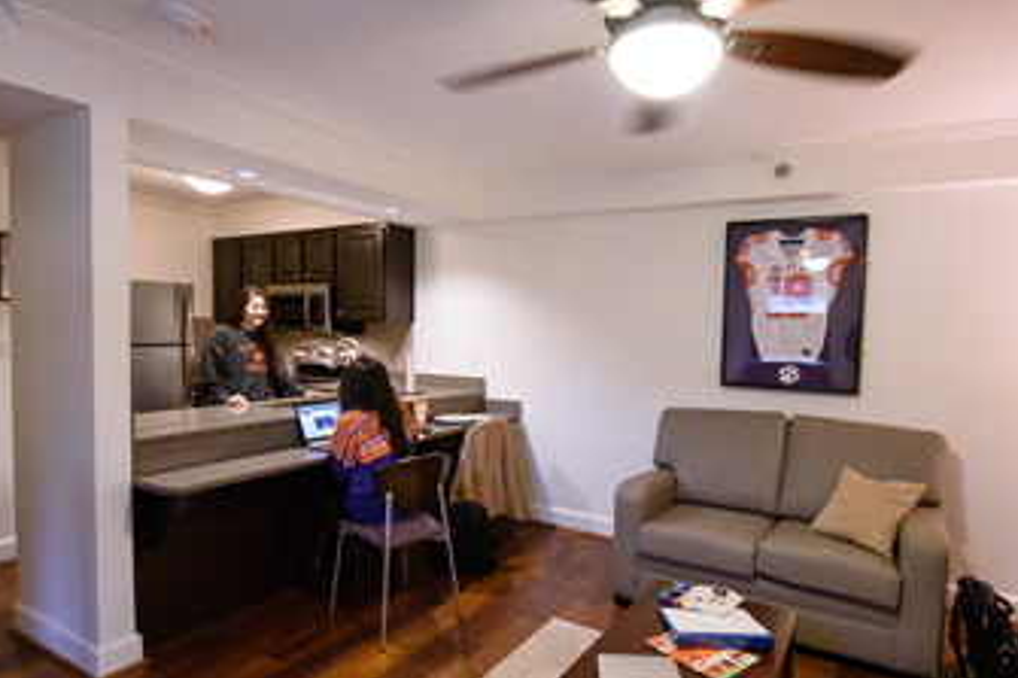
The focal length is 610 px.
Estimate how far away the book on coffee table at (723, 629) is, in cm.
188.7
